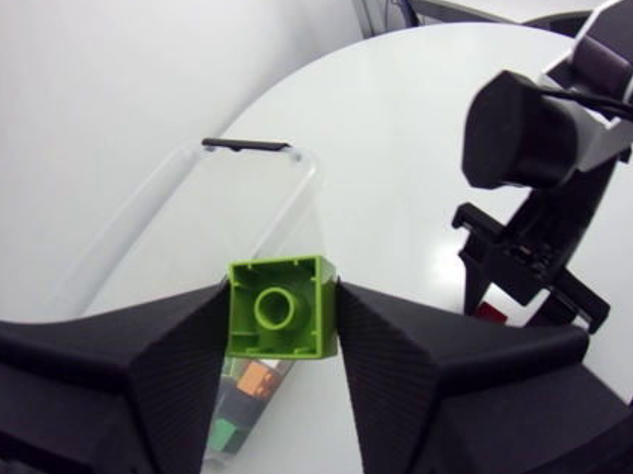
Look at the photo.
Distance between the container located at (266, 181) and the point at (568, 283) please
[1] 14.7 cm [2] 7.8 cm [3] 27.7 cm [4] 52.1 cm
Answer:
3
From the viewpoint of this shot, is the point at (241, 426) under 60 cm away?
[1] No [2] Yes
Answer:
2
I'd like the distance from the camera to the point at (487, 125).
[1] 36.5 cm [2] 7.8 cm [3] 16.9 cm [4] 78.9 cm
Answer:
3
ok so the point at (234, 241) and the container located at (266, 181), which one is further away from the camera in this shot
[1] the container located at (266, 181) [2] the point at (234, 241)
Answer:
2
